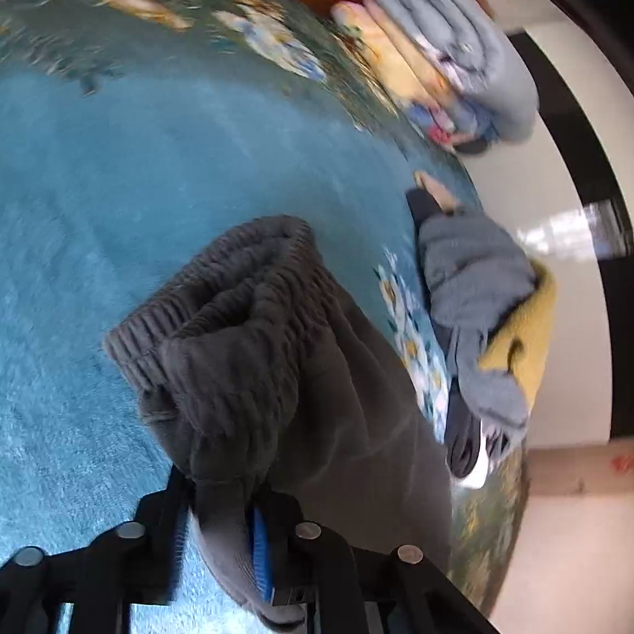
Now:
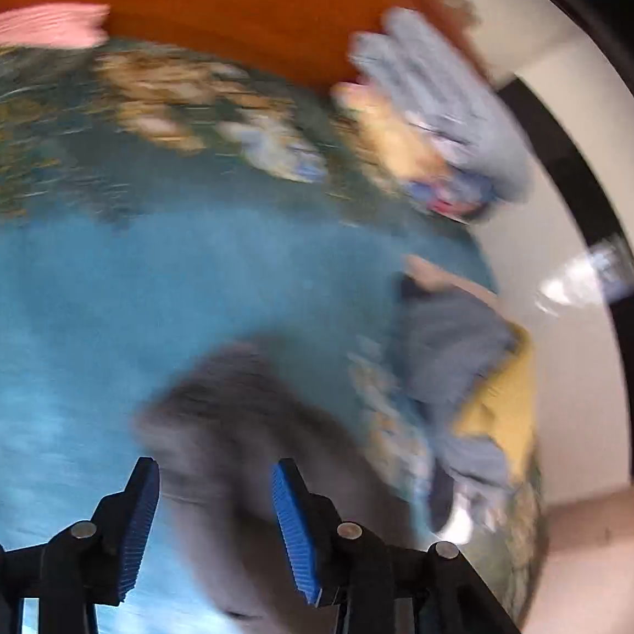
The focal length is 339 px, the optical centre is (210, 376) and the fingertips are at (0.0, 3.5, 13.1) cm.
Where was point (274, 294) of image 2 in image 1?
[281, 180]
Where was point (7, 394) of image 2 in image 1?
out of view
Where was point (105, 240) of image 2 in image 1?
[66, 100]
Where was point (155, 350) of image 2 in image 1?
[133, 236]
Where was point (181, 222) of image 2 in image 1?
[167, 88]
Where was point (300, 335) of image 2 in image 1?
[318, 229]
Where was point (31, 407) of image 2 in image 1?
out of view
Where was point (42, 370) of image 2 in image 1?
out of view
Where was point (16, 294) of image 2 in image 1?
out of view
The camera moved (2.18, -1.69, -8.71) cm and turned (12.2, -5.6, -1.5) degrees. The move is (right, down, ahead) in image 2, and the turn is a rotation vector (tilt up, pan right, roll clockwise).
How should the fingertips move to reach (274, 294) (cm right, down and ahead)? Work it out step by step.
Same point in image 1: (281, 180)
Lens distortion: too large to triangulate
Depth by eye ≈ 33.7 cm
Right of the camera ≈ 6.6 cm
Down from the camera ≈ -8.5 cm
From the fingertips = (right, down, depth) − fingertips = (6.6, -8.5, 33.7) − (0.0, 3.5, 13.1) = (6.6, -12.0, 20.6) cm
Between the fingers? no
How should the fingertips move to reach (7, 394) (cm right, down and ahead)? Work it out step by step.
Same point in image 1: out of view, so can't triangulate
Depth by eye ≈ 19.6 cm
Right of the camera ≈ -13.5 cm
Down from the camera ≈ 1.2 cm
From the fingertips = (right, down, depth) − fingertips = (-13.5, 1.2, 19.6) − (0.0, 3.5, 13.1) = (-13.5, -2.3, 6.5) cm
Between the fingers? no
